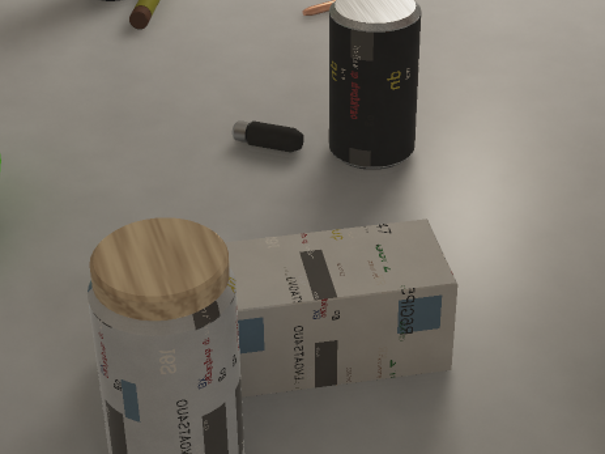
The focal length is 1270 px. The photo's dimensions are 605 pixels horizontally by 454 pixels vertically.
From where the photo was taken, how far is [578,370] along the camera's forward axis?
775 mm

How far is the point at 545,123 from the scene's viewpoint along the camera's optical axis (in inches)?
39.83

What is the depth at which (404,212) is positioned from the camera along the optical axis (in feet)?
2.996

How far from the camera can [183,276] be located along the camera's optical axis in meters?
0.604

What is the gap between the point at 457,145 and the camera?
3.235 feet

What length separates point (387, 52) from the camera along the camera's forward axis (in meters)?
0.899

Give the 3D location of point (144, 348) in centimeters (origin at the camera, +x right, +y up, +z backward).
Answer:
(-7.6, -5.8, -60.5)

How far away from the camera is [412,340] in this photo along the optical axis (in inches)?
29.75

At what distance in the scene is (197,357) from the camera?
0.615 metres

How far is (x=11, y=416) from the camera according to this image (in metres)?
0.746

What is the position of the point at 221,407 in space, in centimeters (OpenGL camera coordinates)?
(-4.1, -9.2, -64.4)

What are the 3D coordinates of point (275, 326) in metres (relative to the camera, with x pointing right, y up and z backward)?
(-0.016, -0.057, -0.730)
